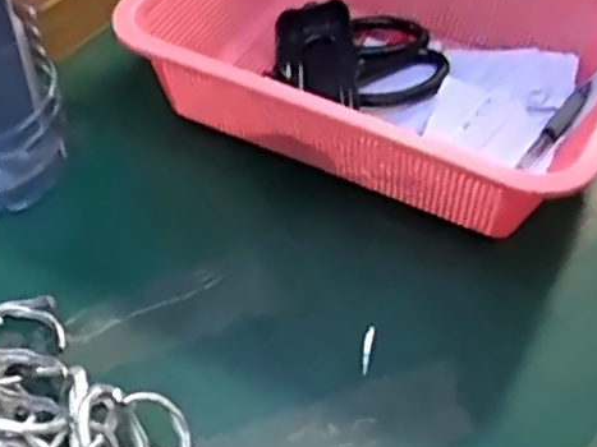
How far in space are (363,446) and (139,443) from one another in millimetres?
112

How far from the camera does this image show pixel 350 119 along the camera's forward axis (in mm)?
449

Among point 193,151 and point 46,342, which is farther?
point 193,151

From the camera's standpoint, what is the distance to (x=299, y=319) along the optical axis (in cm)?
45.2

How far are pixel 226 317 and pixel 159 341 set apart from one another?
39 mm

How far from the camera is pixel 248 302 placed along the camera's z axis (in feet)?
1.485

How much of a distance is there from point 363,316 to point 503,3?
257mm

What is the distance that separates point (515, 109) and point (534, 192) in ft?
0.410

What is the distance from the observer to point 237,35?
1.991ft

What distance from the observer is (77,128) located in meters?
0.539

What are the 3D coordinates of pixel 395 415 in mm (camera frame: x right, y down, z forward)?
(50, 100, 427)

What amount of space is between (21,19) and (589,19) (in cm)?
34.8

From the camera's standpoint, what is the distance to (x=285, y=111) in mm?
482

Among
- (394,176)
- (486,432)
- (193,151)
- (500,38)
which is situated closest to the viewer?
(486,432)

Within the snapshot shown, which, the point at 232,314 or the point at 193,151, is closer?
the point at 232,314

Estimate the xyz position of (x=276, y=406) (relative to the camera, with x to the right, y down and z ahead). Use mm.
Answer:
(-11, 95, 422)

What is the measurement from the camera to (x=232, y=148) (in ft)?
1.757

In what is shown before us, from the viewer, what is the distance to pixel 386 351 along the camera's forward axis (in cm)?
45.1

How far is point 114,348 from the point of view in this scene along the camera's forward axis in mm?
436

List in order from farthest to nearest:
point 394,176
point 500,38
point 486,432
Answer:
point 500,38 → point 394,176 → point 486,432

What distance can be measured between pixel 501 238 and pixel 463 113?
0.285 feet

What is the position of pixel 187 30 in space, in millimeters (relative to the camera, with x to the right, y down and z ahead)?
(-74, -129, 557)
